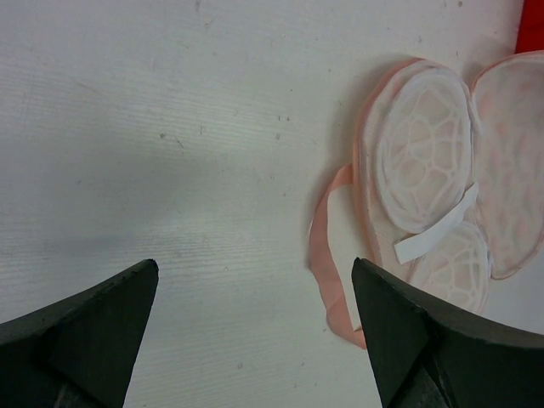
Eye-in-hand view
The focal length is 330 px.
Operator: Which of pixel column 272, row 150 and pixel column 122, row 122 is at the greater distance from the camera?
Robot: pixel column 272, row 150
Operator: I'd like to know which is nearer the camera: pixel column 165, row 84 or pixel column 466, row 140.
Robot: pixel column 165, row 84
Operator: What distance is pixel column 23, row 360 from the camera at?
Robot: 0.066 m
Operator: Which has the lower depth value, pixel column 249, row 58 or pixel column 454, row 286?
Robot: pixel column 249, row 58
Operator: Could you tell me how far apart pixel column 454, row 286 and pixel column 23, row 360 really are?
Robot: 0.397 m
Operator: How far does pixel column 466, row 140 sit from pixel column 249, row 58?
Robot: 0.255 m
